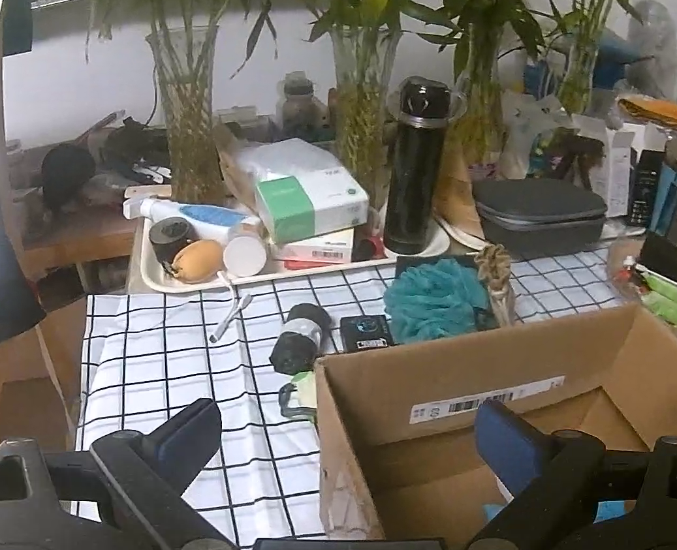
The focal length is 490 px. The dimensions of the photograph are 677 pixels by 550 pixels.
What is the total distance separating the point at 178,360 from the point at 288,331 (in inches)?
4.86

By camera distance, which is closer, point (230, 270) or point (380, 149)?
point (230, 270)

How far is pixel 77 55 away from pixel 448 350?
1152 millimetres

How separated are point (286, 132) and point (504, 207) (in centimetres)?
57.2

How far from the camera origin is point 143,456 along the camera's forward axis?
0.300ft

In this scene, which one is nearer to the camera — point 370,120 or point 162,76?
point 162,76

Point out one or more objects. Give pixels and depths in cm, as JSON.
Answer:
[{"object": "black roll", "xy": [302, 336], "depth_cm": 48.6}, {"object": "black flask", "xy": [415, 175], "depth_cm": 62.1}, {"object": "teal bath pouf", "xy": [435, 299], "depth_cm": 44.8}, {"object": "white tray", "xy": [196, 279], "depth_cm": 58.9}]

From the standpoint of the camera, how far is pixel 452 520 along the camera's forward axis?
34.6 centimetres

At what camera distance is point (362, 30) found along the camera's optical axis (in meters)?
0.614

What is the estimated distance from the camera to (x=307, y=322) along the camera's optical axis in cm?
50.2

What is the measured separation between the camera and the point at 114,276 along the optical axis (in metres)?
0.940

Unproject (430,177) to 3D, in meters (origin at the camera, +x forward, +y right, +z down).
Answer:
(0.627, 0.121, -0.129)

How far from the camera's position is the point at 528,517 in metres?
0.065

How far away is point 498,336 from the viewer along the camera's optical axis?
0.299m

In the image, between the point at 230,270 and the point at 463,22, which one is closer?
the point at 230,270

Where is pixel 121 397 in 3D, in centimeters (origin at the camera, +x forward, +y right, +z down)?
(44.3, -22.0, 12.2)

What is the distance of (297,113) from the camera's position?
1034 millimetres

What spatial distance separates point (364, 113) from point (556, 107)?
0.416 meters
